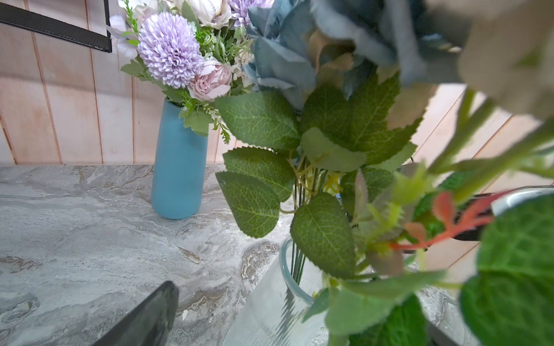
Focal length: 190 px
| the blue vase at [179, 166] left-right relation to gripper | Left. |
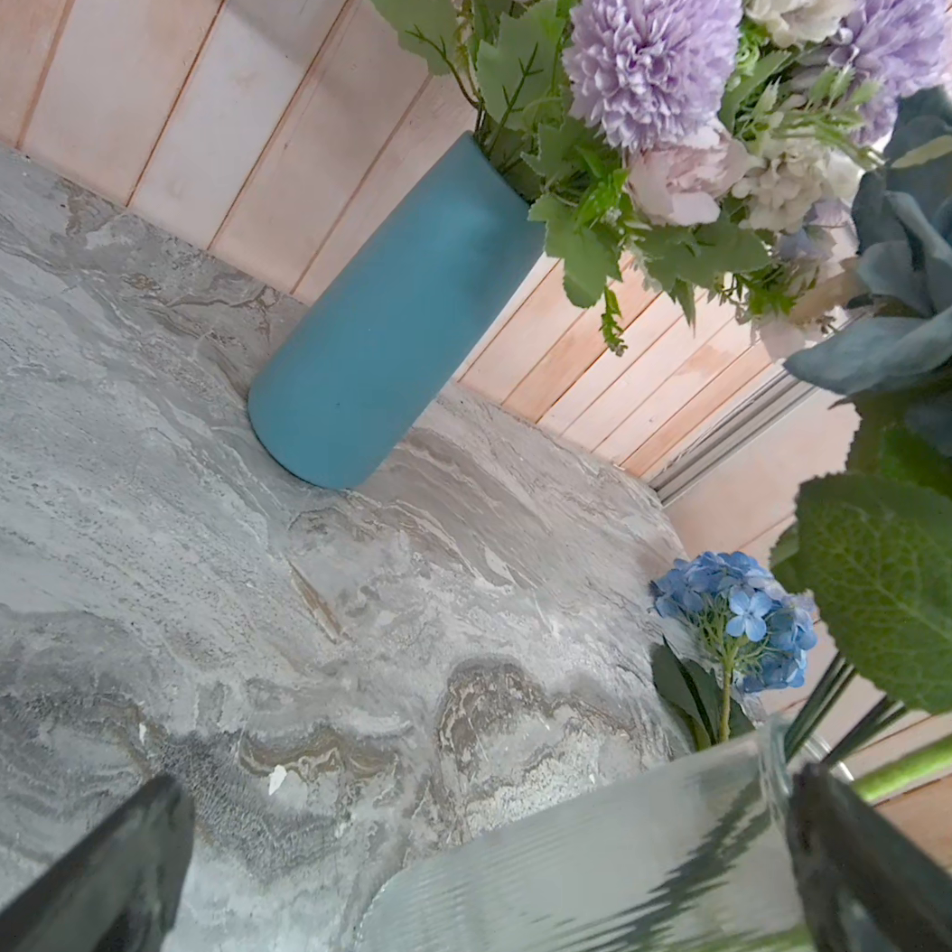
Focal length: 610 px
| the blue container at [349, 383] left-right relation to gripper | Left. |
